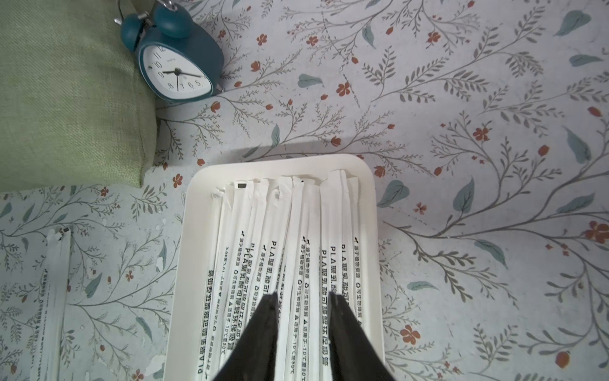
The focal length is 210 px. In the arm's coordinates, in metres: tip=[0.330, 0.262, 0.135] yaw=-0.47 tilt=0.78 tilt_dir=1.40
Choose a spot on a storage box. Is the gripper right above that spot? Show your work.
Storage box: at (283, 165)
Where the gripper would land: (336, 279)
Offset right in the picture ≈ -0.046 m
Offset up in the picture ≈ 0.100 m
Picture right, in the arm's axes = (cos(yaw), sin(yaw)) = (cos(-0.47), sin(-0.47)) = (0.892, -0.453)
Picture up, in the arm's axes = (-sin(yaw), cos(yaw)) = (0.453, 0.892)
Move = offset right × picture right + offset up × picture up = -0.046 × (0.892, -0.453) + 0.100 × (0.453, 0.892) = (0.004, 0.110) m
Goal = tip + move = (0.330, 0.262) + (0.004, 0.110) = (0.334, 0.372) m
Length of the move = √(0.004² + 0.110²) = 0.110 m
Lined up (within 0.02 m)? 0.110 ≥ 0.02, so no
